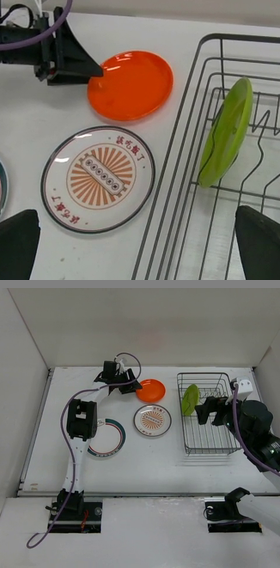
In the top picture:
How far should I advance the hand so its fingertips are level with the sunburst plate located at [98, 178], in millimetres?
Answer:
247 millimetres.
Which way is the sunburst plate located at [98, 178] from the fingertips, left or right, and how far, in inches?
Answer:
Left: 2.8 inches.
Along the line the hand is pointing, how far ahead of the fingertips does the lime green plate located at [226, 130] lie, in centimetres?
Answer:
23.1 centimetres.
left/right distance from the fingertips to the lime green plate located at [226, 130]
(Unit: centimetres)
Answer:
Right: 10.4 centimetres.
